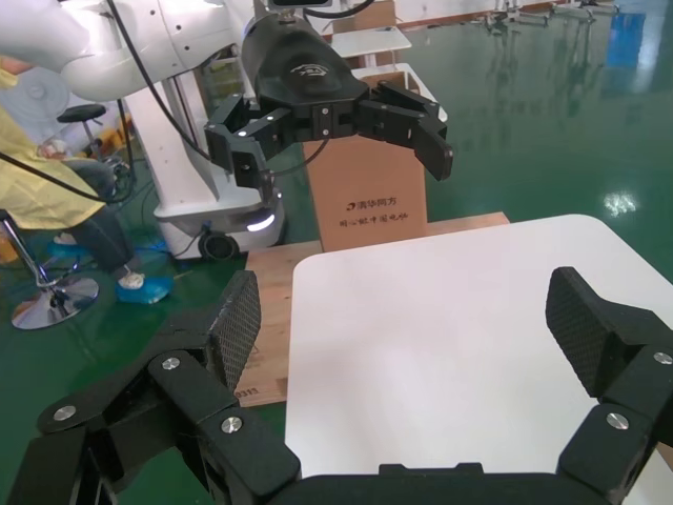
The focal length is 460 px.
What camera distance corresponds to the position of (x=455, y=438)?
1.610ft

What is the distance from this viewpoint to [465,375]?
56.3cm

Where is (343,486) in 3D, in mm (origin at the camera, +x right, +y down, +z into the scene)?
(1, 35, 67)

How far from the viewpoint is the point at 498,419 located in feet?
1.650

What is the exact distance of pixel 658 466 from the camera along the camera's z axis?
426 millimetres

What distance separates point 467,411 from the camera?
0.518 meters

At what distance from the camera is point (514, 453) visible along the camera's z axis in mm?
465

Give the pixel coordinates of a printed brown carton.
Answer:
(367, 199)

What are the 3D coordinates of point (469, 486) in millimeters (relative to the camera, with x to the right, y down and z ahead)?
(20, 34, 65)

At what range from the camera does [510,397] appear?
0.525 m

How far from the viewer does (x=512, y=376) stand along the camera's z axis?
1.806 feet
